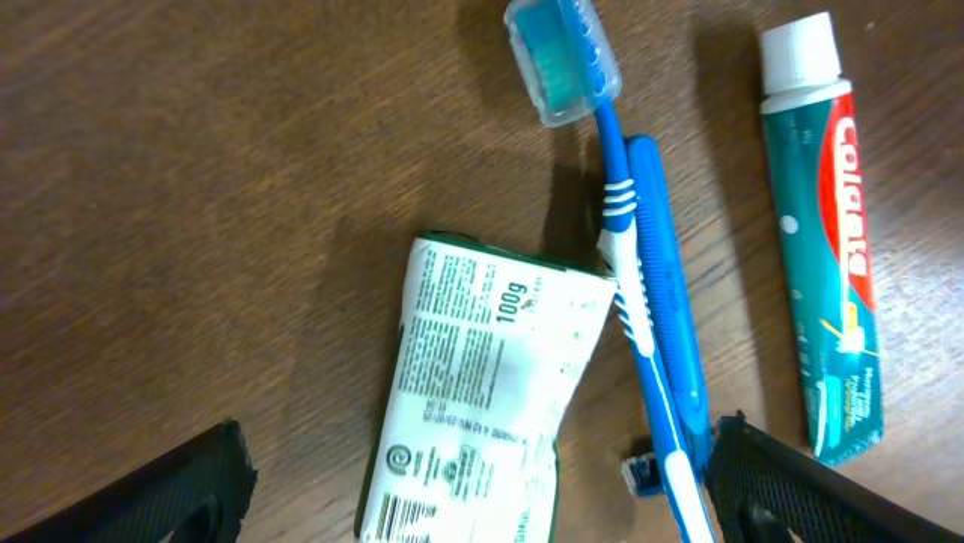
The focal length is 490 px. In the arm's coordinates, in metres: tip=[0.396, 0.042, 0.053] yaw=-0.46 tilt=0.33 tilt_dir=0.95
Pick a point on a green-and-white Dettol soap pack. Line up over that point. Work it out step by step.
Green-and-white Dettol soap pack: pixel (503, 309)
Going straight down, the gripper lands at: (473, 386)
Gap right in the image ≈ 0.007 m
Gap up in the image ≈ 0.019 m
Image right, in the arm's axes = (cos(yaw), sin(yaw)) = (cos(-0.46), sin(-0.46)) = (0.896, -0.444)
Image up, in the arm's axes = (-sin(yaw), cos(yaw)) = (0.444, 0.896)
Move = gap right × image right + gap up × image up = 0.007 × (0.896, -0.444) + 0.019 × (0.444, 0.896) = (0.015, 0.014) m
New position = tip + move = (0.396, 0.042) + (0.015, 0.014) = (0.411, 0.056) m
Length of the move = √(0.015² + 0.014²) = 0.021 m
Lined up before the move (within 0.02 m)? 0.021 ≥ 0.02, so no
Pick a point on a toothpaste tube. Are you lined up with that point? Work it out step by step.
Toothpaste tube: pixel (808, 106)
Going straight down, the gripper lands at: (473, 386)
Gap right in the image ≈ 0.092 m
Gap up in the image ≈ 0.075 m
Image right, in the arm's axes = (cos(yaw), sin(yaw)) = (cos(-0.46), sin(-0.46)) = (0.896, -0.444)
Image up, in the arm's axes = (-sin(yaw), cos(yaw)) = (0.444, 0.896)
Move = gap right × image right + gap up × image up = 0.092 × (0.896, -0.444) + 0.075 × (0.444, 0.896) = (0.116, 0.026) m
New position = tip + move = (0.396, 0.042) + (0.116, 0.026) = (0.512, 0.068) m
Length of the move = √(0.116² + 0.026²) = 0.119 m
Lined up (within 0.02 m)? 0.119 ≥ 0.02, so no
